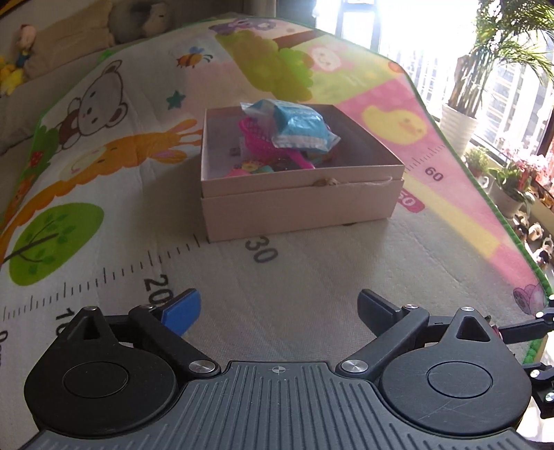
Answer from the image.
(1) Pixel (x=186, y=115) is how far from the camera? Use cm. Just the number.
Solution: 48.0
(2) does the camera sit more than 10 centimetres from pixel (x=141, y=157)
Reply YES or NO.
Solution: YES
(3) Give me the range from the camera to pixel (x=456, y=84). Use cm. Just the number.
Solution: 129.5
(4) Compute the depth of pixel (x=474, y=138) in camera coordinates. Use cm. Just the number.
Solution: 147.4
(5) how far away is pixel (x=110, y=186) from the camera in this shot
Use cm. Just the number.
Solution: 30.7
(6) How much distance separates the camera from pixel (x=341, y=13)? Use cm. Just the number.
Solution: 229.6
